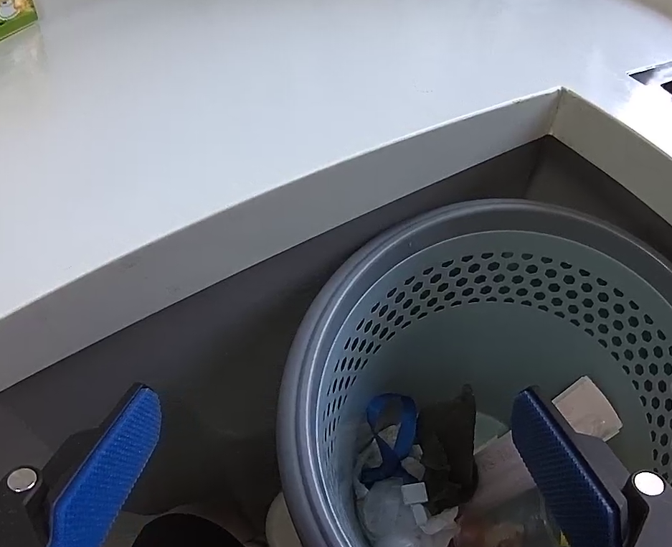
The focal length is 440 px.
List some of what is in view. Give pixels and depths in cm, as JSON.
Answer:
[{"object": "white L-shaped counter", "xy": [229, 86], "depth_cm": 22.6}, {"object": "round perforated light-blue bin", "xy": [516, 274], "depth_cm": 29.2}]

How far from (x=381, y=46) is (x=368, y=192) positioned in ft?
0.426

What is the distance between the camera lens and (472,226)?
0.257 meters

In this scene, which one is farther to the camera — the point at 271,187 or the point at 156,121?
the point at 156,121

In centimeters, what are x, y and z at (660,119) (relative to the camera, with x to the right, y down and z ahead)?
(21.3, -10.0, 21.8)

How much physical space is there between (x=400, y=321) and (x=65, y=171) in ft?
0.735

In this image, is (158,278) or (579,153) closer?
(158,278)

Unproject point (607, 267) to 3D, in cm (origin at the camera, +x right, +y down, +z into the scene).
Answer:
(18.1, -0.3, 25.5)

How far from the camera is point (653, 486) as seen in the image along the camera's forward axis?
0.061m

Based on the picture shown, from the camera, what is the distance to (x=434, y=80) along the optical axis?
22.9 centimetres

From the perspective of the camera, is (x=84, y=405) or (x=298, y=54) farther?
(x=298, y=54)

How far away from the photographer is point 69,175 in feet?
0.584

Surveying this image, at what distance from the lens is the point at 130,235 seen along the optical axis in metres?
0.151

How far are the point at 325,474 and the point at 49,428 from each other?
0.142m

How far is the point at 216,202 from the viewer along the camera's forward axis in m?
0.161

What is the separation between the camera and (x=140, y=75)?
0.807 ft

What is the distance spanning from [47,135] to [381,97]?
0.192 metres

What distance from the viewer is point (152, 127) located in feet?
0.660
